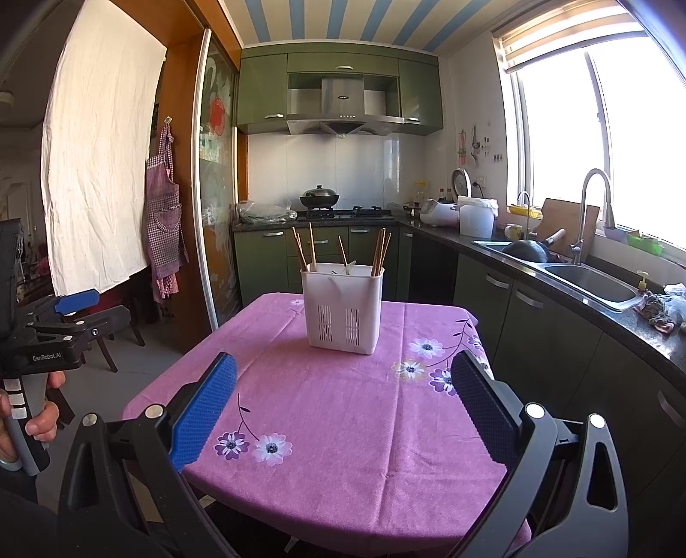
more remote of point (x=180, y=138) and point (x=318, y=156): point (x=318, y=156)
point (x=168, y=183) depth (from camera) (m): 1.17
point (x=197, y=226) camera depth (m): 1.28
